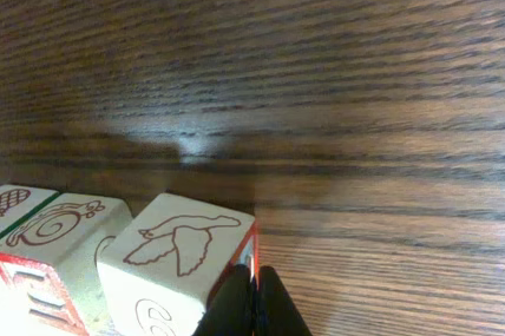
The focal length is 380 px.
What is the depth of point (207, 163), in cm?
10.3
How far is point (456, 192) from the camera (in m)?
0.08
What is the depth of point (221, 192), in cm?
10.6
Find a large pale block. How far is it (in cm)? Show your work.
Pixel: (164, 263)
Opposite edges: (117, 328), (223, 207)
Size in pixels = sqrt((223 - 117)^2 + (328 - 207)^2) = 161 px
Real size: about 4.2 cm
Depth = focal length * real size / size in pixels = 380 * 4.2 / 161 = 9.9 cm
